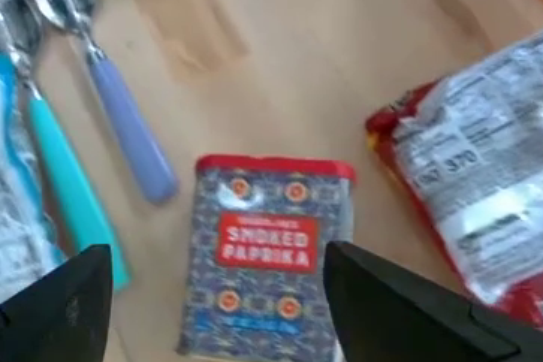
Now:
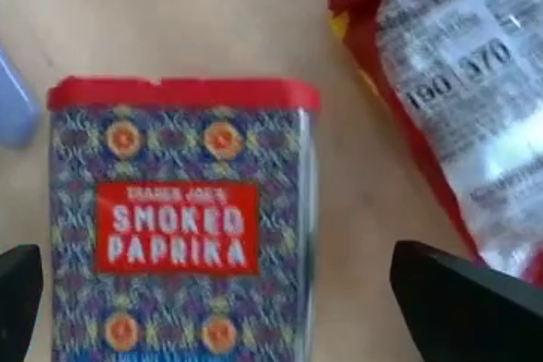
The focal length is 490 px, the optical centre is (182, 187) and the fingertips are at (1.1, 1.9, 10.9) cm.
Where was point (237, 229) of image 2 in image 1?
[303, 245]
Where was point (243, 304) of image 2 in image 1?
[305, 290]
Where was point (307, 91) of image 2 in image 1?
[347, 168]
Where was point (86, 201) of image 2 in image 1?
[214, 221]
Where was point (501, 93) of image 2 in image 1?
[473, 181]
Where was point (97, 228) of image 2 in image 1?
[219, 237]
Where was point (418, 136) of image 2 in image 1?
[420, 206]
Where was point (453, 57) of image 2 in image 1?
[442, 159]
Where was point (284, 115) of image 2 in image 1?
[334, 181]
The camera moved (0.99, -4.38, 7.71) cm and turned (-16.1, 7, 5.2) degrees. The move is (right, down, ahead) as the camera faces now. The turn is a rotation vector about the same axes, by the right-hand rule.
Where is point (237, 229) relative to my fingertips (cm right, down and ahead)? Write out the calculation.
In image 1: (303, 245)
Lens distortion: small
Without the rotation = (303, 245) rotated by (16.1, -7, -5.2) degrees = (240, 98)
Parallax in y = 98 - 229 = -131 px
Pixels from centre = 98 - 187 = -89 px
Depth = (focal length * move down - pixels from centre * move ahead) / parallax = (490 * (-4.38) - (-89) * 7.71) / (-131) = (-2146.2 - (-686.19)) / (-131) = -1460.01 / (-131) = 11.1 cm
Right of the camera = (x - centre x) * depth / focal length = (237 - 182) * 11.1 / 490 = 1.2 cm
Down from the camera = (y - centre y) * depth / focal length = (229 - 187) * 11.1 / 490 = 1.0 cm
Offset = (right, down, depth) - fingertips = (1.2, 1.0, 11.1) - (1.1, 1.9, 10.9) = (0.1, -0.9, 0.2) cm
Between the fingers? yes
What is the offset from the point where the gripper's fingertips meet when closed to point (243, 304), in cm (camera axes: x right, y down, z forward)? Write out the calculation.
In image 1: (305, 290)
Lens distortion: small
Without the rotation = (305, 290) rotated by (16.1, -7, -5.2) degrees = (244, 142)
Parallax in y = 142 - 304 = -162 px
Pixels from centre = 142 - 187 = -45 px
Depth = (focal length * move down - pixels from centre * move ahead) / parallax = (490 * (-4.38) - (-45) * 7.71) / (-162) = (-2146.2 - (-346.95)) / (-162) = -1799.25 / (-162) = 11.1 cm
Right of the camera = (x - centre x) * depth / focal length = (243 - 182) * 11.1 / 490 = 1.4 cm
Down from the camera = (y - centre y) * depth / focal length = (304 - 187) * 11.1 / 490 = 2.7 cm
Offset = (right, down, depth) - fingertips = (1.4, 2.7, 11.1) - (1.1, 1.9, 10.9) = (0.3, 0.8, 0.2) cm
Between the fingers? yes
